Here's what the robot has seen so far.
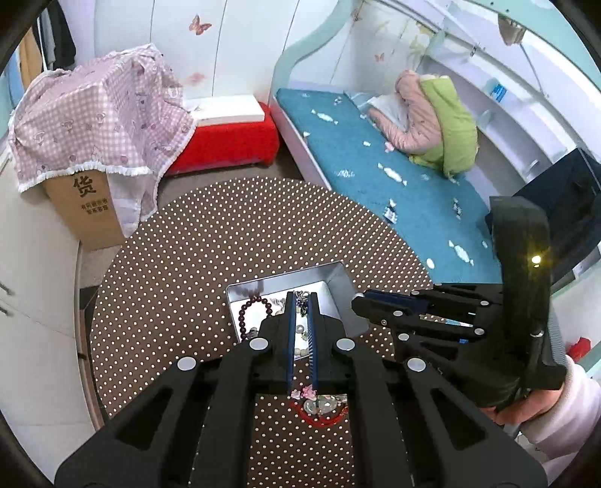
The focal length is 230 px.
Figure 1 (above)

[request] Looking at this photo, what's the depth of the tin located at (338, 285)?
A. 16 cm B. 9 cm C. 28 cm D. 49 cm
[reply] C
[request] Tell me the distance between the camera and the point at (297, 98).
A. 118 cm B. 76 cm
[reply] A
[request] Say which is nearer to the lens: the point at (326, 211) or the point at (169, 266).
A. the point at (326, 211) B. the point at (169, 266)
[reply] B
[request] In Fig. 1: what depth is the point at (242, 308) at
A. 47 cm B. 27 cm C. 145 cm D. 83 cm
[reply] B
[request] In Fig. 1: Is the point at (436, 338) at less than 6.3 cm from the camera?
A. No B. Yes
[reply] A
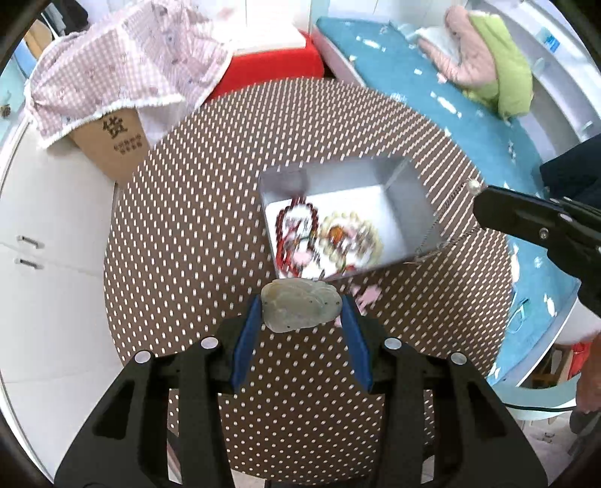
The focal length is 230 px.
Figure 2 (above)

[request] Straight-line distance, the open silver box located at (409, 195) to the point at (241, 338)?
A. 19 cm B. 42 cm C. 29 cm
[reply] A
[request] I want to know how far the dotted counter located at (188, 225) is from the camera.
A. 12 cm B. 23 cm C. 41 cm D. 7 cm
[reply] B
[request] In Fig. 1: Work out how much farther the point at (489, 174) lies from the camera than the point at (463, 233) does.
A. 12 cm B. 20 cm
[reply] B
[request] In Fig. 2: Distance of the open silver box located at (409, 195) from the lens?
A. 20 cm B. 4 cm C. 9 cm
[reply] A
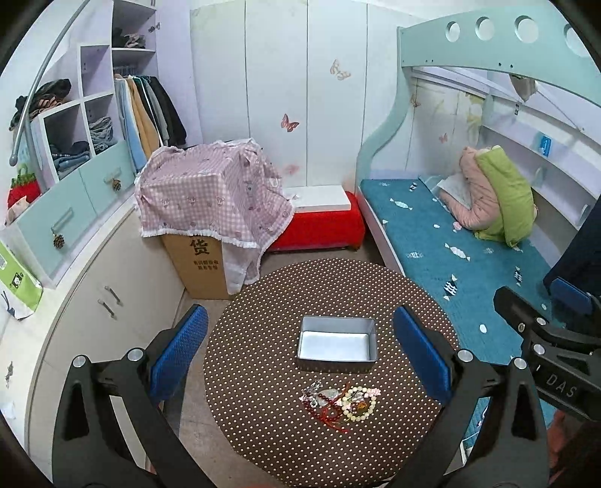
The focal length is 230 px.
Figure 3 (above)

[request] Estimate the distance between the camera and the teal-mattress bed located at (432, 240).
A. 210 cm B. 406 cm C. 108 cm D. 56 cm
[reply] C
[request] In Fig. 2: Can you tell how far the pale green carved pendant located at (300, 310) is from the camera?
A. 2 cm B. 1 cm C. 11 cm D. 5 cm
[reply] C
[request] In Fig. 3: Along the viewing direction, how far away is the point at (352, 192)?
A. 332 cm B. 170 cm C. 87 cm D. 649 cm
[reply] B
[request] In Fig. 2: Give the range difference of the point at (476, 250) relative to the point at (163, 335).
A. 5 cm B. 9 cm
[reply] A
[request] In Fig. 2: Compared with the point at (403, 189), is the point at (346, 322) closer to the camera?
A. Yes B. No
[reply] A
